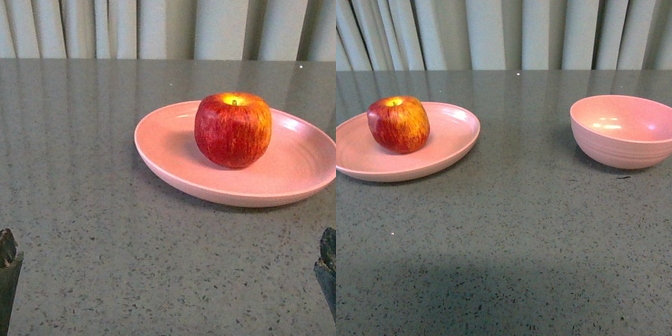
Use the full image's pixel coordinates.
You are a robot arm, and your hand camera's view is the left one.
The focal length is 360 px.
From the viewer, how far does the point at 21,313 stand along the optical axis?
210mm

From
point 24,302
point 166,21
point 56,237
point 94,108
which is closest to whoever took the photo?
point 24,302

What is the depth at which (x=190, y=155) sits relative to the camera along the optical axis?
376 millimetres

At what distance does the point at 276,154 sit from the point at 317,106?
0.199 meters

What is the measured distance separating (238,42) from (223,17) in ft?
0.197

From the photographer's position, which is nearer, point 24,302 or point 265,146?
point 24,302

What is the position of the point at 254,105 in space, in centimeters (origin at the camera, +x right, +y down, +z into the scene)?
(7.6, -5.6, 33.2)

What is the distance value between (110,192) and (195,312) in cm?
13.6

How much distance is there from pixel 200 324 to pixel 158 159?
0.174m

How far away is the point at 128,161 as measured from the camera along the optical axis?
0.368 metres

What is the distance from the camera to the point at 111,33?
2.239 feet

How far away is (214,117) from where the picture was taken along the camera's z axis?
325mm

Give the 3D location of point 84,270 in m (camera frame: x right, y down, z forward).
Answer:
(-0.056, 0.069, 0.241)

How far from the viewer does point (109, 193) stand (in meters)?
0.319

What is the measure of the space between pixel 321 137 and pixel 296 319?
0.693ft

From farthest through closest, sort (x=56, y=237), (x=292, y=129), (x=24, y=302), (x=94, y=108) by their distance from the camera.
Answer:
(x=94, y=108) > (x=292, y=129) > (x=56, y=237) > (x=24, y=302)

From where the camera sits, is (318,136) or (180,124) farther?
(180,124)

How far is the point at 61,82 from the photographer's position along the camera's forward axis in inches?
22.53

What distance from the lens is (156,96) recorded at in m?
0.540

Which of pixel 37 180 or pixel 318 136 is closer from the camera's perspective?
pixel 37 180

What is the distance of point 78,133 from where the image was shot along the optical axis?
16.46 inches

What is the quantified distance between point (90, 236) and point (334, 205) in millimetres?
210

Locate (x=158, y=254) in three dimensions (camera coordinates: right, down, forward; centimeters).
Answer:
(-0.7, 6.1, 26.1)
